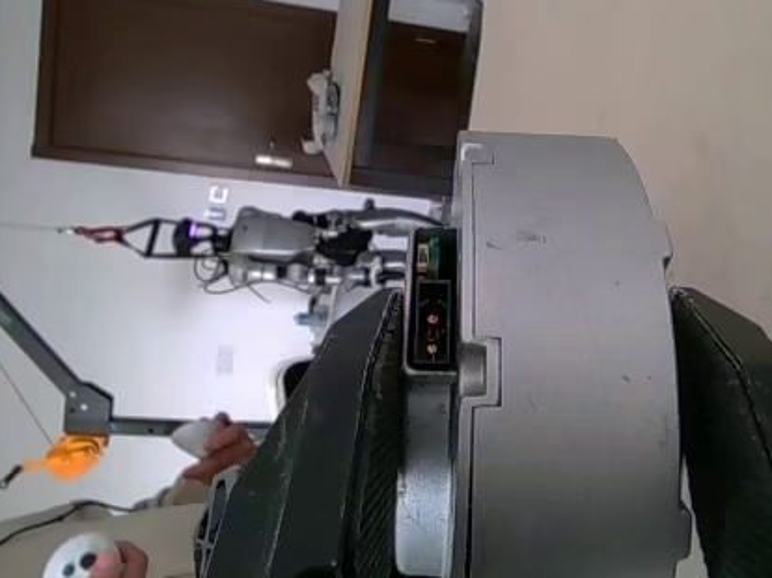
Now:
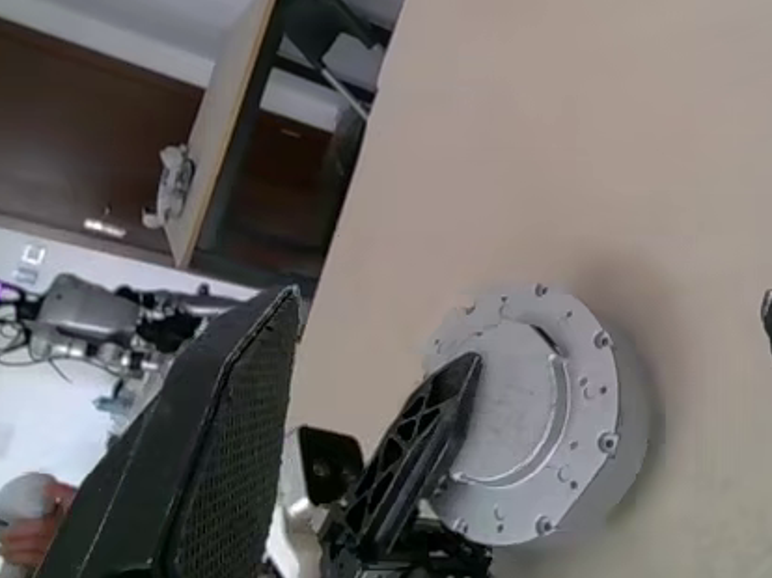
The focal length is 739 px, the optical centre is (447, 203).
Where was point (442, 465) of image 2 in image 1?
hidden
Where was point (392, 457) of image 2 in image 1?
moved
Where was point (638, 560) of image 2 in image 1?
out of view
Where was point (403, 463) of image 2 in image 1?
moved
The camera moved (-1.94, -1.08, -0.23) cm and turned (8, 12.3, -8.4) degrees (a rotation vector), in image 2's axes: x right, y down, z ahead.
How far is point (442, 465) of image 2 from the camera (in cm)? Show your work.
Match in image 1: hidden, so can't triangulate
Depth ≈ 24.7 cm
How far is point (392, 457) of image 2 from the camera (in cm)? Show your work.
Match in image 1: it moved, so can't triangulate
Depth ≈ 25.7 cm
